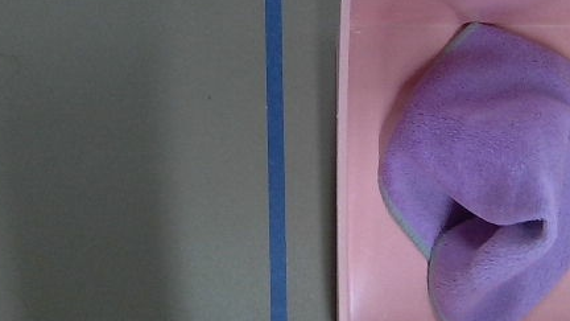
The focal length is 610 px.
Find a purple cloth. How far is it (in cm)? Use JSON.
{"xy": [486, 167], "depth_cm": 30.9}
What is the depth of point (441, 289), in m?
0.358
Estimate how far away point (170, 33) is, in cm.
37.2
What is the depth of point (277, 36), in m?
0.375
